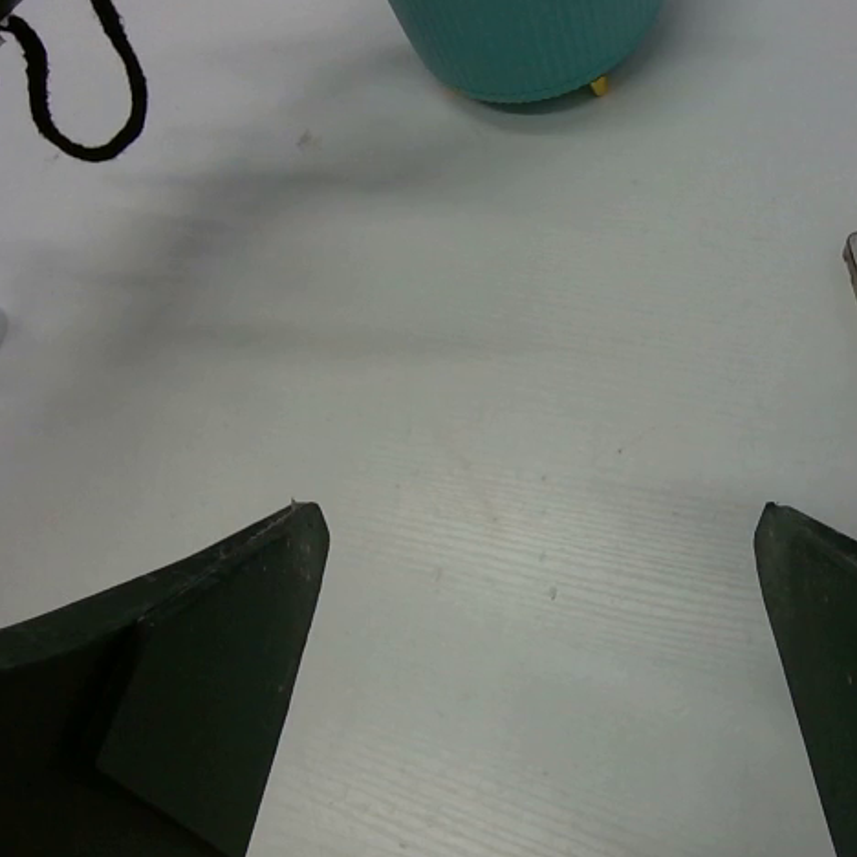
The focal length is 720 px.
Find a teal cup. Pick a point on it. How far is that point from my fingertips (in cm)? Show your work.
Where the fingertips would meet: pixel (536, 519), depth ≈ 14.9 cm
Teal cup: pixel (499, 41), depth ≈ 33.8 cm
Ahead = object depth - fingertip depth = 33.8 - 14.9 = 18.9 cm
Right of the fingertips ≈ -1.7 cm
Down from the fingertips ≈ -19.9 cm
Straight-line distance = sqrt(ahead^2 + right^2 + down^2) = sqrt(18.9^2 + (-1.7)^2 + (-19.9)^2) = 27.5 cm
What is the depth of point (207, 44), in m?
0.482
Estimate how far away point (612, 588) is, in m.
0.299
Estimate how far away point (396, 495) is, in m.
0.337
